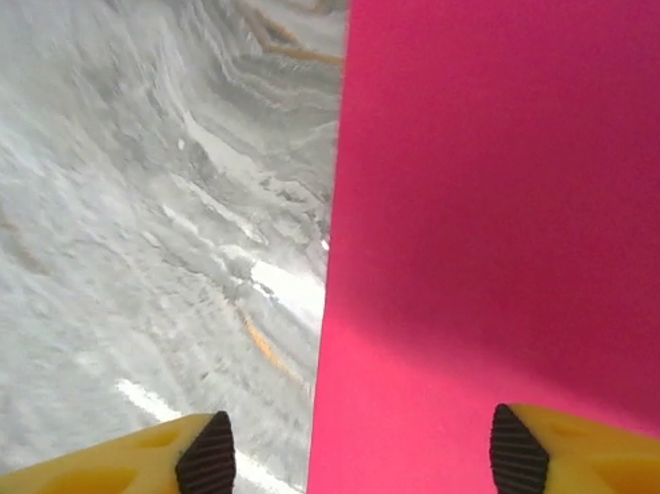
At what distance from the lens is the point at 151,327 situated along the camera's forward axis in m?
0.162

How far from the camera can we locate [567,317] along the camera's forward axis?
103 millimetres

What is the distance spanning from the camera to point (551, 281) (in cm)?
10.4

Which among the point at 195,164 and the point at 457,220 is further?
the point at 195,164

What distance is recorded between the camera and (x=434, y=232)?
0.113 m

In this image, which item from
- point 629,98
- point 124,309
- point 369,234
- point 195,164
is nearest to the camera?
point 629,98

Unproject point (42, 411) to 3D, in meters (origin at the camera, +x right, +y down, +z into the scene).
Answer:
(-0.105, 0.060, 0.195)

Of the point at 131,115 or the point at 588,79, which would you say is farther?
the point at 131,115

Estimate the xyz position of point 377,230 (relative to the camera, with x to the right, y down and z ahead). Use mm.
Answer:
(11, -4, 118)

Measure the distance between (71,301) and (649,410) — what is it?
16.6 cm

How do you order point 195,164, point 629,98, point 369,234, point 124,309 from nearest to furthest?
1. point 629,98
2. point 369,234
3. point 195,164
4. point 124,309

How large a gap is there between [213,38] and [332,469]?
11.6 cm

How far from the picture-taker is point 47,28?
0.152 metres

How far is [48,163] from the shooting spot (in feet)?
0.539

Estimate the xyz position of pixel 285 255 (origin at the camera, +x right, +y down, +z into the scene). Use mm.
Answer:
(-11, 2, 136)

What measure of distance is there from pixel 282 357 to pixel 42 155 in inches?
3.88

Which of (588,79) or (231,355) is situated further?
(231,355)

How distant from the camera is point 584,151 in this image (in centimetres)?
9.7

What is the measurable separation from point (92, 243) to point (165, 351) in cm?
4.0

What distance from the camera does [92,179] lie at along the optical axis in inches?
6.22

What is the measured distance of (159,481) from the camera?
2.69 inches

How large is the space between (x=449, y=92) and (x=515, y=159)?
1.9 centimetres

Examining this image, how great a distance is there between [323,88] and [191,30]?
0.040 m
